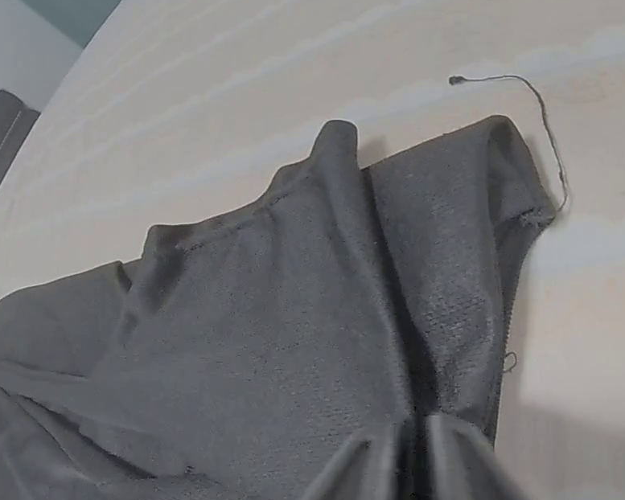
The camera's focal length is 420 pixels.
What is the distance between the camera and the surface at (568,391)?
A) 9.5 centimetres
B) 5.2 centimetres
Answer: A)
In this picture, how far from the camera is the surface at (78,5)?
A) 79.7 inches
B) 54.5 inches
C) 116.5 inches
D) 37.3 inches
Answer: A)
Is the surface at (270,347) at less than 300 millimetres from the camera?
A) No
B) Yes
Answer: B)
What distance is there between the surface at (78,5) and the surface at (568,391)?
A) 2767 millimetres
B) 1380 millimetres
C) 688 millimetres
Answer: A)
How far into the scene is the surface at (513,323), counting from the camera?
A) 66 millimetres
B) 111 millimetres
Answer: B)
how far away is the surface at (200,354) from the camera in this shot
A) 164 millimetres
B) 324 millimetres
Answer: A)
